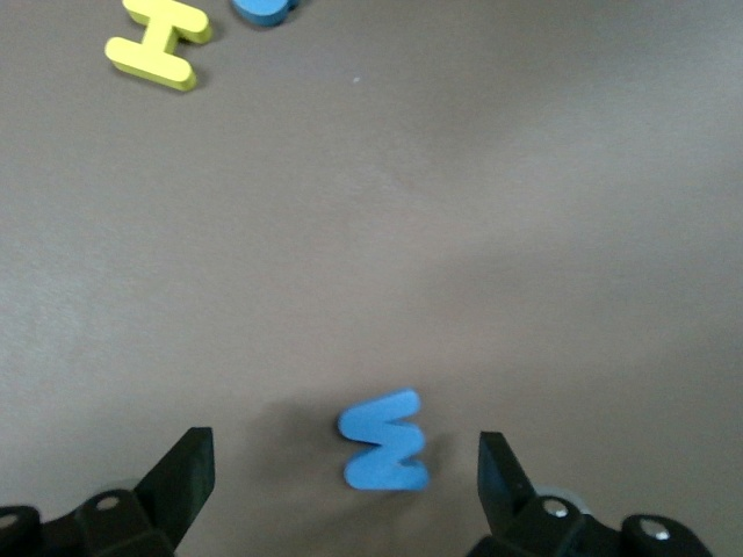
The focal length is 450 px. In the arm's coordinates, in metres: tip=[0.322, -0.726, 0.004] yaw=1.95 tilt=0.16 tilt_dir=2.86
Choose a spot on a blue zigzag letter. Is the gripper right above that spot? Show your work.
Blue zigzag letter: pixel (386, 467)
Going straight down, the gripper lands at: (345, 441)
Gap right in the picture ≈ 0.015 m
Gap up in the picture ≈ -0.008 m
Picture right, in the arm's axes = (cos(yaw), sin(yaw)) = (cos(1.95), sin(1.95)) = (-0.370, 0.929)
Picture up, in the arm's axes = (-sin(yaw), cos(yaw)) = (-0.929, -0.370)
Move = gap right × picture right + gap up × picture up = 0.015 × (-0.370, 0.929) + (-0.008) × (-0.929, -0.370) = (0.002, 0.017) m
Goal = tip + move = (0.322, -0.726) + (0.002, 0.017) = (0.324, -0.709) m
Length of the move = √(0.002² + 0.017²) = 0.017 m
Lined up (within 0.02 m)? 0.017 < 0.02, so yes
